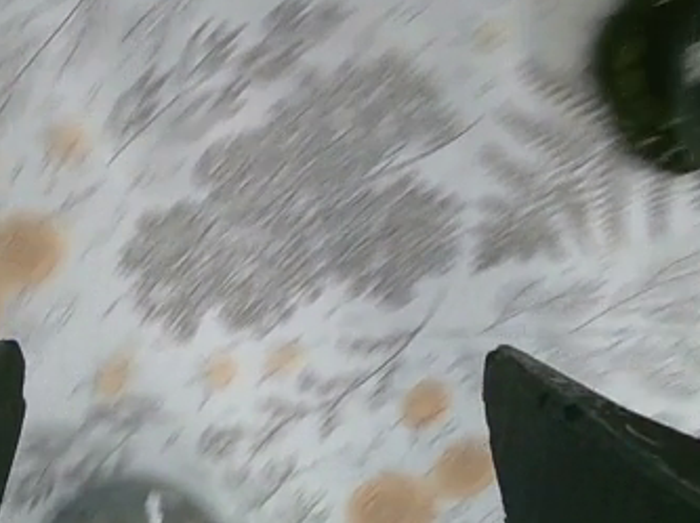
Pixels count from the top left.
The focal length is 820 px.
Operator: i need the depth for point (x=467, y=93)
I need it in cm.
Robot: 34.1 cm.
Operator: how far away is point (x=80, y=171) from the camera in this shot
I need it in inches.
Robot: 12.8 in.
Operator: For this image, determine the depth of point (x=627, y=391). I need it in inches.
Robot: 15.2 in.
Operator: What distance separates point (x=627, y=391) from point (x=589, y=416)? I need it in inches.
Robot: 11.6 in.
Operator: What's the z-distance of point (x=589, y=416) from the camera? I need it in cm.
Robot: 10.9 cm.
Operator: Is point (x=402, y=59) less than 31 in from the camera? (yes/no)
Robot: Yes.
